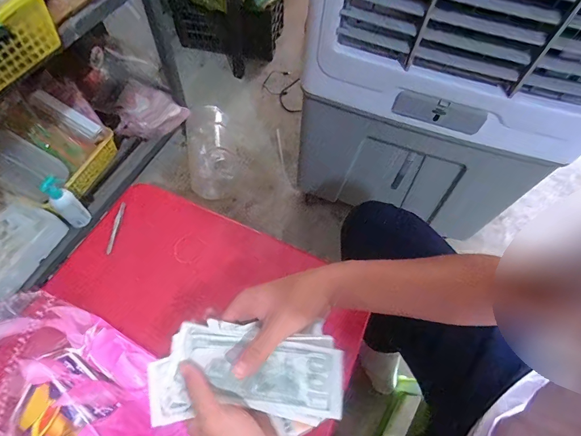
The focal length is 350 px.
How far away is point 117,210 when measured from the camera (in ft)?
1.791

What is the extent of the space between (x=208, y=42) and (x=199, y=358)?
4.741ft

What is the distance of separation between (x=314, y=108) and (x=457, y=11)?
345 mm

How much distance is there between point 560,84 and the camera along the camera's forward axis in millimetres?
588

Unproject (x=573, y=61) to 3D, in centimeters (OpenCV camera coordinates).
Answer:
(45.8, -25.4, 55.8)

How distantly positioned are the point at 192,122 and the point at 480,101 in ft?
3.028

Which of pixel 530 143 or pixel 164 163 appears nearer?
pixel 530 143

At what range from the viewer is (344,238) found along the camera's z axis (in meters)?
0.615

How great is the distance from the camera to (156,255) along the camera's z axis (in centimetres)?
51.6

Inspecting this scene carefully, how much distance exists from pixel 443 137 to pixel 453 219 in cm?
36.4

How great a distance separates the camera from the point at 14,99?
854mm

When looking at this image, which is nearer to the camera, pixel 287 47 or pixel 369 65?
pixel 369 65

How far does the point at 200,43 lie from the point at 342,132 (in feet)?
3.240

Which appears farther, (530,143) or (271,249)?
(530,143)

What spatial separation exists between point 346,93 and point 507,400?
595 mm

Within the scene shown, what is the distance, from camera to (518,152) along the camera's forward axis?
71.8 centimetres

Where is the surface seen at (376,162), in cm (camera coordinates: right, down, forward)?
(22.4, -14.6, 89.9)

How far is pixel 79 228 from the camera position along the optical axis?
92.0 cm

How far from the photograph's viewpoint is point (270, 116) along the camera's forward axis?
134.1 cm

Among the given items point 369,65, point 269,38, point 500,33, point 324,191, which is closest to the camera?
point 500,33

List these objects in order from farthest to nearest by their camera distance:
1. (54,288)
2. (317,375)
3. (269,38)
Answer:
(269,38), (54,288), (317,375)

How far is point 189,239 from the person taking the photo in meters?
0.528

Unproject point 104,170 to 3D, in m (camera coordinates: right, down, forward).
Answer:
(-0.561, -0.145, 1.043)
